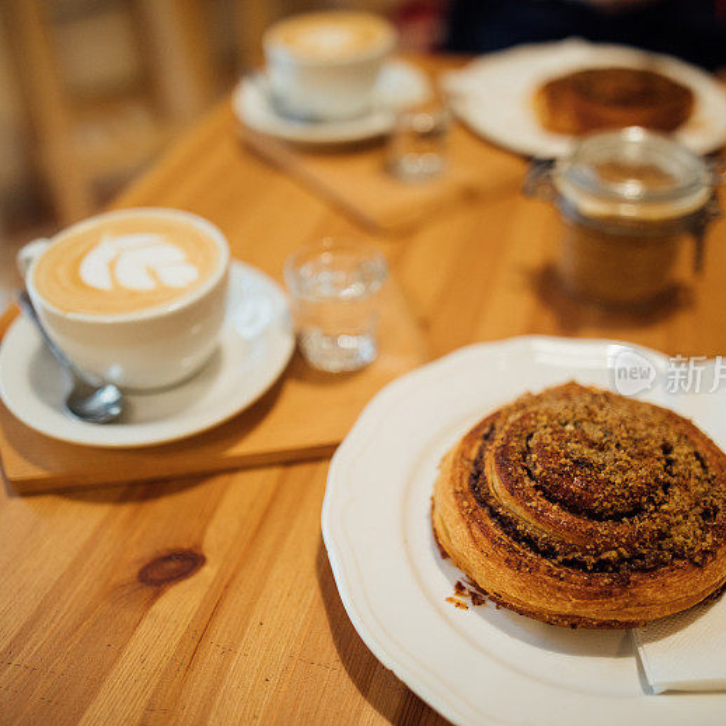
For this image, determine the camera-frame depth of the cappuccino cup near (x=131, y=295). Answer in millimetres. Around 424 mm
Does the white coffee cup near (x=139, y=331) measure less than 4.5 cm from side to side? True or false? False
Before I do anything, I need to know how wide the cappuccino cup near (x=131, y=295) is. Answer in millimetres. Around 96 mm
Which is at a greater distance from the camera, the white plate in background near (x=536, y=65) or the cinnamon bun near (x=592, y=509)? The white plate in background
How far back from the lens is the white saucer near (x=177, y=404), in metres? Around 0.457 m
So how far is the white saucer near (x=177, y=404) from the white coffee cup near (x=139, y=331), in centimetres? Around 5.7 cm
